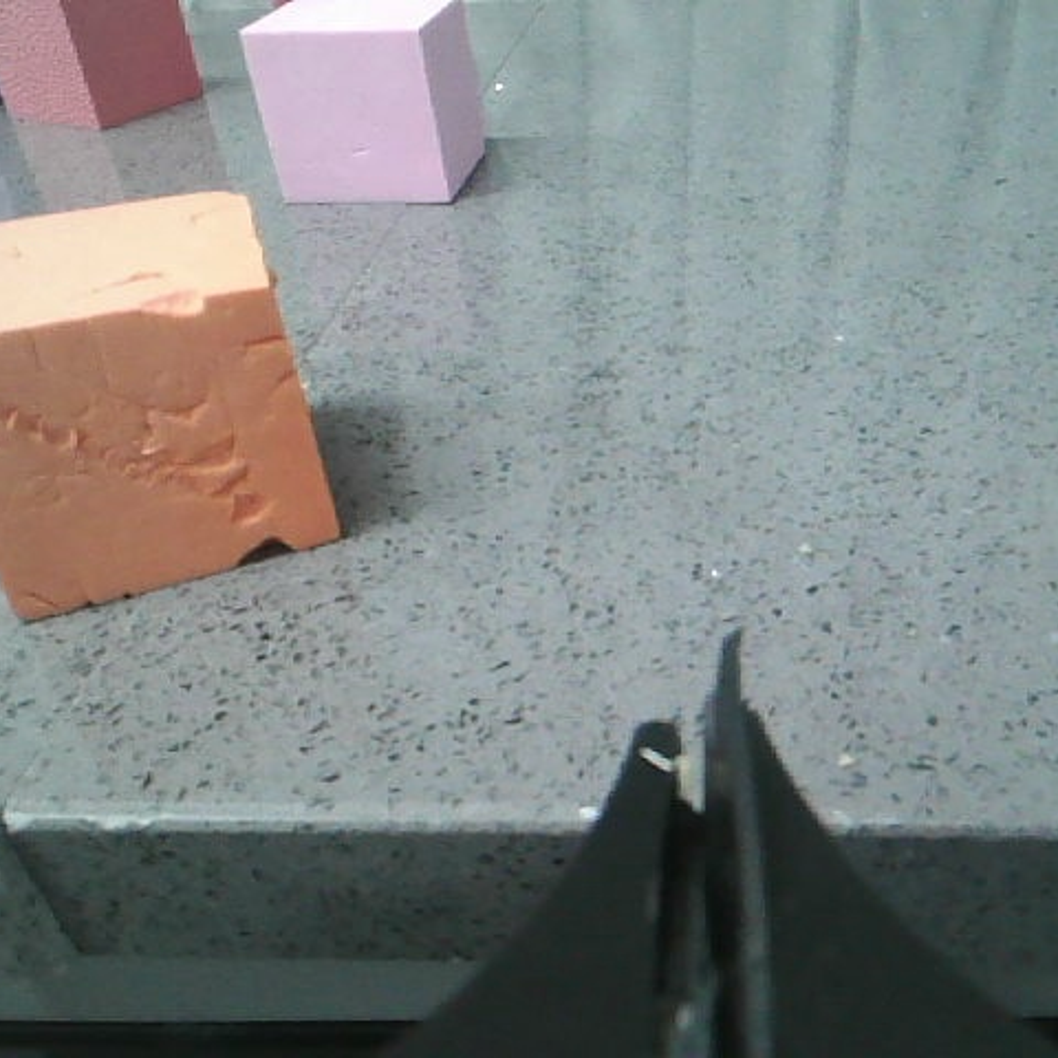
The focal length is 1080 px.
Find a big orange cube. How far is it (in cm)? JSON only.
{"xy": [150, 452], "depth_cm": 20.8}
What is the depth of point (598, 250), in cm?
36.2
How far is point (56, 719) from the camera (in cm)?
19.4
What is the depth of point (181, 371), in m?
0.202
